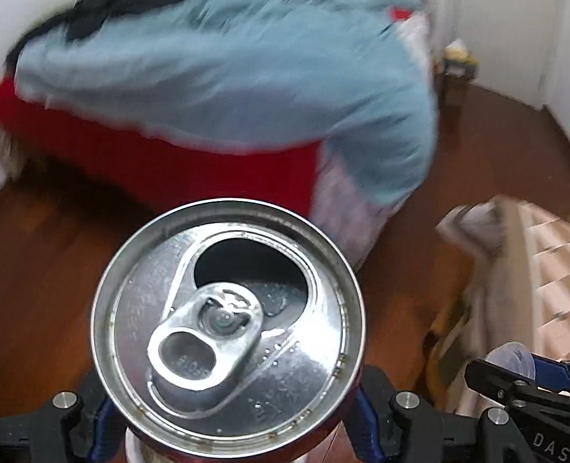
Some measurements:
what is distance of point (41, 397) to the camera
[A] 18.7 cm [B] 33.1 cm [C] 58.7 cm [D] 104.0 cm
C
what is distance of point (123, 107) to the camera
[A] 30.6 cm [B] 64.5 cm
B
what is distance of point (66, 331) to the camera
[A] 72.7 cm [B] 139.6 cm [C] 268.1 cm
A
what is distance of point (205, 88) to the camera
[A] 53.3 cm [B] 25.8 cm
A
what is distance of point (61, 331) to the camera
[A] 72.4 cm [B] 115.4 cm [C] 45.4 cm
A
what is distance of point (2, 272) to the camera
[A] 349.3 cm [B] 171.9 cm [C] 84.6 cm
C
